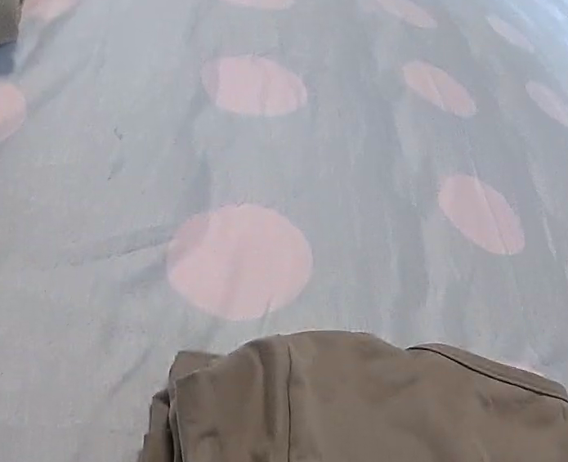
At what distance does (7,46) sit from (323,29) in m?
0.256

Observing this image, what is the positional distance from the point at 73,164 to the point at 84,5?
6.91 inches

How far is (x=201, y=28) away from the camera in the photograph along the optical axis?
17.02 inches

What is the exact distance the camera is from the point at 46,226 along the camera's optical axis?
27.0 cm

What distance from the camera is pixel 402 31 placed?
0.559 m

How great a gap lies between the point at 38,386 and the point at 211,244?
0.362 ft

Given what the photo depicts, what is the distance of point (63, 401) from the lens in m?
0.219

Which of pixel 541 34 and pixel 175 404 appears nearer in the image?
pixel 175 404

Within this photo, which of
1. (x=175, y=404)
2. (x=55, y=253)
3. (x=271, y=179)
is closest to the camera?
(x=175, y=404)

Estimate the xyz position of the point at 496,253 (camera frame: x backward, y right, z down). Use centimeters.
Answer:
(-37.7, 13.6, 1.1)

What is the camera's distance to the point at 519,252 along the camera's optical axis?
15.31 inches

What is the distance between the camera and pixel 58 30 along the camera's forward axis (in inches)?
14.87

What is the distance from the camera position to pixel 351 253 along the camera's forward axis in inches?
12.85

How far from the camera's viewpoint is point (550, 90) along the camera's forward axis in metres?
0.622

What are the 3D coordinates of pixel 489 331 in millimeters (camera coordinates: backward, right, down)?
(-329, 117, 53)

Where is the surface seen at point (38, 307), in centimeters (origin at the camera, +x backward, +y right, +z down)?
(-24.1, -10.3, 3.0)

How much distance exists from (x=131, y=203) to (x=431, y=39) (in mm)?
398

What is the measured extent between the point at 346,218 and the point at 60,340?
0.173 metres

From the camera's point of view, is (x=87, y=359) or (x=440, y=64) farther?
(x=440, y=64)

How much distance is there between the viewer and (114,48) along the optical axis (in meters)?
0.381

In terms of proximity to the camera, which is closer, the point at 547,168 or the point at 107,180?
the point at 107,180

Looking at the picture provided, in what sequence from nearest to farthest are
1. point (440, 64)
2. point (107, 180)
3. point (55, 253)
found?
point (55, 253) → point (107, 180) → point (440, 64)

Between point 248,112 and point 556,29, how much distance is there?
0.652m
